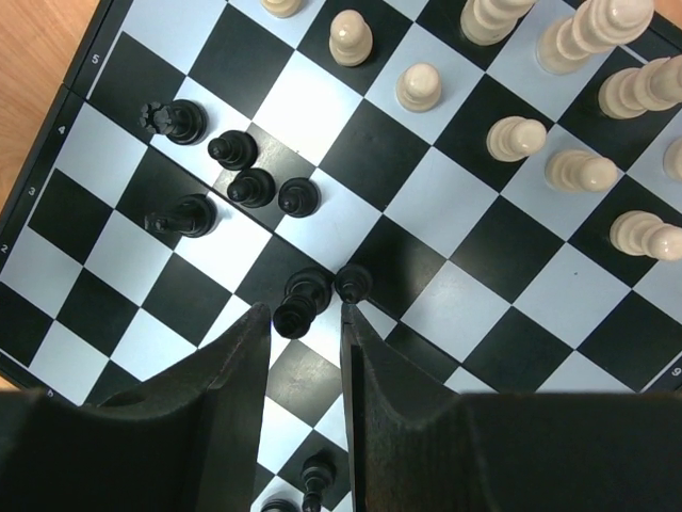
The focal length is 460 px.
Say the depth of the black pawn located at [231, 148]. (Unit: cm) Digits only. 16.7
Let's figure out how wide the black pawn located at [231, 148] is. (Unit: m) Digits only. 0.015
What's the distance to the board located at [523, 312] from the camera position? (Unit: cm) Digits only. 18.2
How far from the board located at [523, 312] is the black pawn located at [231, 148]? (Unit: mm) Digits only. 130
